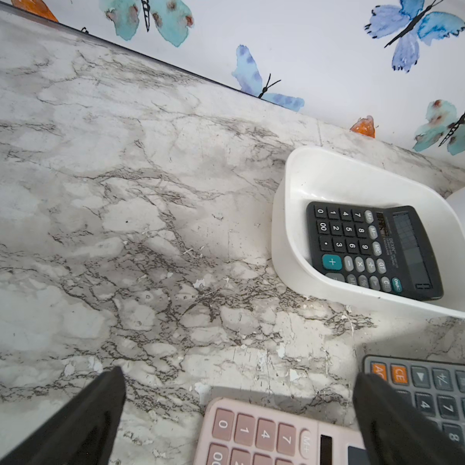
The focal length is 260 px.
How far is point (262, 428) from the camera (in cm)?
21.1
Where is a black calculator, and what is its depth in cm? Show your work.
Location: (370, 246)
Edge pixels: (310, 248), (433, 253)
Size in the image = sqrt((433 - 310)**2 + (253 - 248)**2) = 123 px
Physical size ~ 13.9 cm
Depth = focal length * physical size / size in the image = 260 * 13.9 / 123 = 29.4 cm
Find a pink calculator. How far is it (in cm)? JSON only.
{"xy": [248, 434], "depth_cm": 20.7}
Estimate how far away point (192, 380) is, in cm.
22.3
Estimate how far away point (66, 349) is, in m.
0.206
